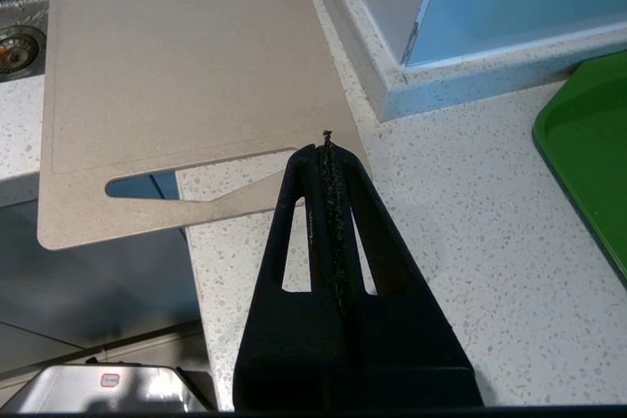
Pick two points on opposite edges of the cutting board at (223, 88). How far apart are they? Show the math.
Physical size ~ 24.8 cm
Edge pixels: (45, 88), (342, 88)
Size in the image = 342 - 45 = 297 px
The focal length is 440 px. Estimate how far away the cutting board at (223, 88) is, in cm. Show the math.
Distance from the camera = focal length * physical size / size in the image = 440 * 24.8 / 297 = 36.7 cm
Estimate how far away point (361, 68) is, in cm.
35.5
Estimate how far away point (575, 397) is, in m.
0.260
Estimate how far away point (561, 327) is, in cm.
27.8
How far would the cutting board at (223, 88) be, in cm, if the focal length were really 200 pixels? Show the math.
Distance from the camera = focal length * physical size / size in the image = 200 * 24.8 / 297 = 16.7 cm
